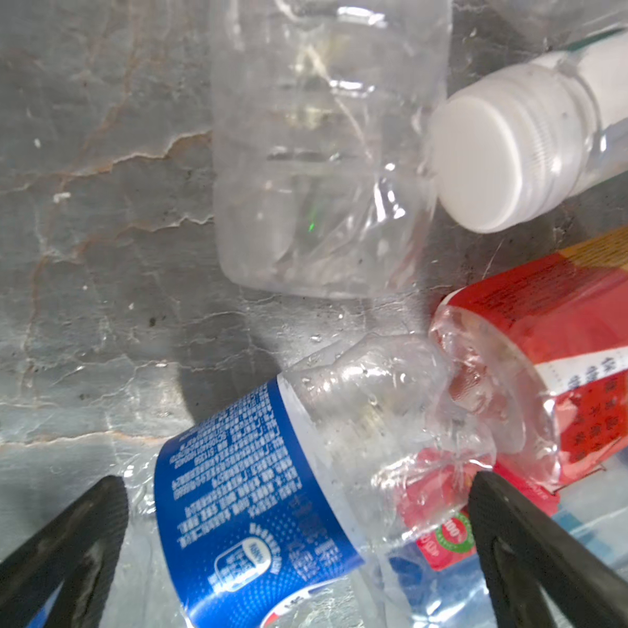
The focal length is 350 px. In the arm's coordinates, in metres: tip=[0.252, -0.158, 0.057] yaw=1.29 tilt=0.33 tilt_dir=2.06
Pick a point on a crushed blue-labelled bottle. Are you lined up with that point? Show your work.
Crushed blue-labelled bottle: at (259, 490)
Spot straight below the gripper: (297, 500)
Error right in the image ≈ -0.010 m
Error up in the image ≈ 0.010 m
Image right, in the arm's axes = (cos(yaw), sin(yaw)) = (cos(1.29), sin(1.29)) = (0.277, 0.961)
Image up, in the arm's axes = (-sin(yaw), cos(yaw)) = (-0.961, 0.277)
Move = error right * image right + error up * image up = -0.010 * (0.277, 0.961) + 0.010 * (-0.961, 0.277) = (-0.012, -0.007) m
Target = tip + move = (0.252, -0.158) + (-0.012, -0.007) = (0.240, -0.165) m
Length of the move = sqrt((-0.012)^2 + (-0.007)^2) = 0.014 m
Lined up (within 0.02 m)? 0.014 < 0.02, so yes
